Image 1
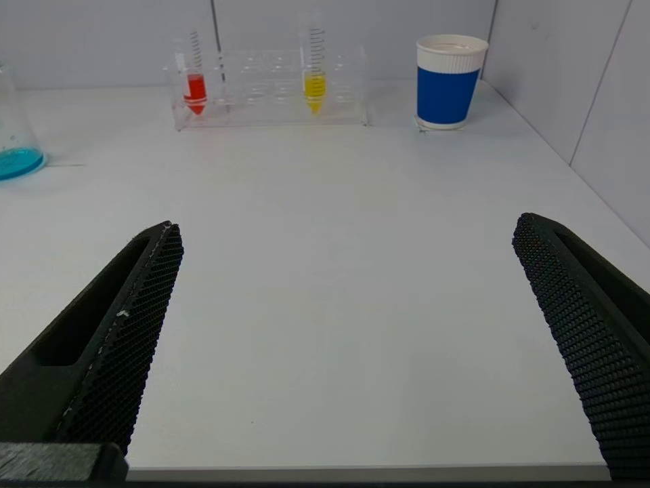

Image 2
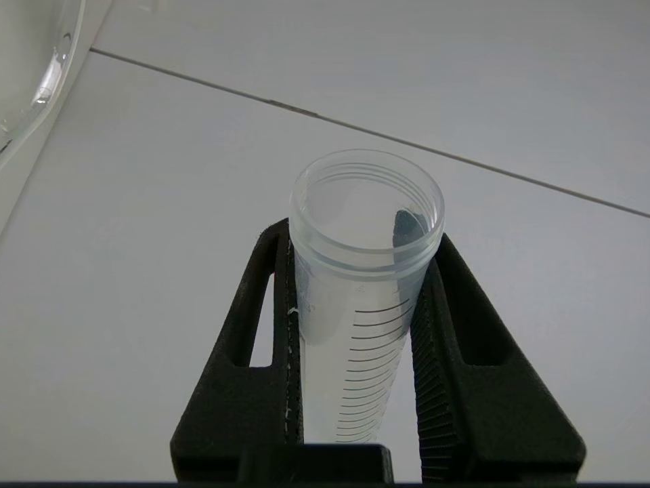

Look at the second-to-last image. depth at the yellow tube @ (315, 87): 52.4 centimeters
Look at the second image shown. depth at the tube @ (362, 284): 13.3 centimeters
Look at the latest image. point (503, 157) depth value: 42.2 centimeters
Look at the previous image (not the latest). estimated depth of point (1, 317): 28.6 centimeters
